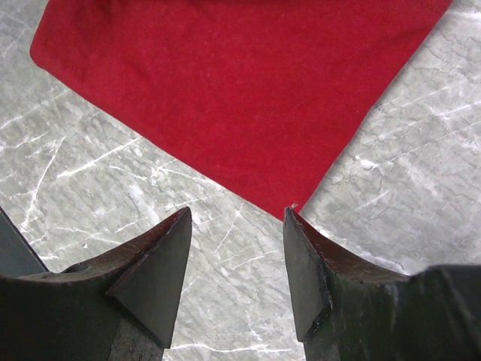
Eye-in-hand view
Prompt: Robot, how far are your fingertips from the red cloth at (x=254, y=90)?
Response: 12.3 centimeters from the fingertips.

